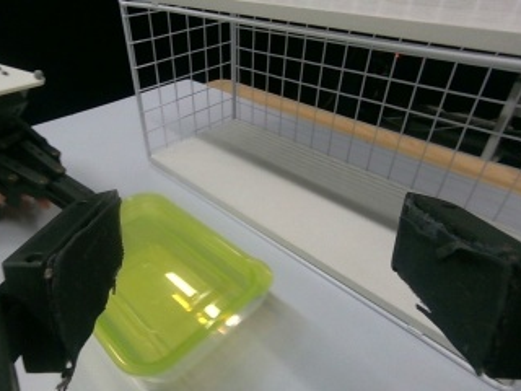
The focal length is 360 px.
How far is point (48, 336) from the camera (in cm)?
6.4
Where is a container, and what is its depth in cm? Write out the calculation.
Pixel: (179, 294)
Endpoints: (117, 364), (207, 227)
Span in pixels = √((207 − 117)² + (364 − 227)²) = 164 px
Real span ≈ 11.9 cm
Depth = focal length × real span / span in pixels = 360 × 11.9 / 164 = 26.1 cm
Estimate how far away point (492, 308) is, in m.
0.063
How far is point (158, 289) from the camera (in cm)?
28.9
